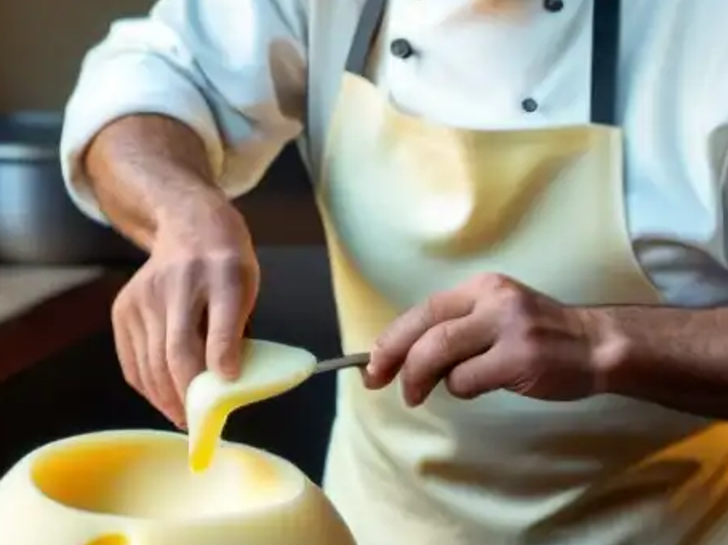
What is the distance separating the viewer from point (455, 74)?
6.04ft

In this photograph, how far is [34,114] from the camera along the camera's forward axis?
11.7 feet

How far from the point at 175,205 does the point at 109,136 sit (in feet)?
0.63

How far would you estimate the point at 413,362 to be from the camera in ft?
4.80

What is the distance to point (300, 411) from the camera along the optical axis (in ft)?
11.5

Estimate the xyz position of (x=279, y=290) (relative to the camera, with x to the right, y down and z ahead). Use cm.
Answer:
(-14, 3, 333)

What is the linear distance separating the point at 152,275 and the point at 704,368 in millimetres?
424

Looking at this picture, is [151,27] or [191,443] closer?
[191,443]

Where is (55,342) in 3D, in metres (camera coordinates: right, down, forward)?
(-0.44, 0.10, 2.96)

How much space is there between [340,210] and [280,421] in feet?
5.32

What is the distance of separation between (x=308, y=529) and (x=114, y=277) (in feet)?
6.00

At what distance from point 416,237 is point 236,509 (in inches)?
16.9

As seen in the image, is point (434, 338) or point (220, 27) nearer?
point (434, 338)

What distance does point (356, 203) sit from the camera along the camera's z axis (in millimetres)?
1899

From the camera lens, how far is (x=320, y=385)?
3.48 meters

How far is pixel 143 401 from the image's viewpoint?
137 inches

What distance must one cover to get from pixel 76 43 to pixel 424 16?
190 centimetres

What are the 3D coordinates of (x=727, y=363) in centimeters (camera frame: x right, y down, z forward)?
(28, 7, 158)

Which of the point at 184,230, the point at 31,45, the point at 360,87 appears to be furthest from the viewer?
the point at 31,45

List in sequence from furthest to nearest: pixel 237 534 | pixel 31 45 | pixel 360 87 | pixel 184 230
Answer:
pixel 31 45, pixel 360 87, pixel 184 230, pixel 237 534

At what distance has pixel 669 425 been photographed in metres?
1.83

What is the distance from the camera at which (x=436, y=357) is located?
1.46 meters
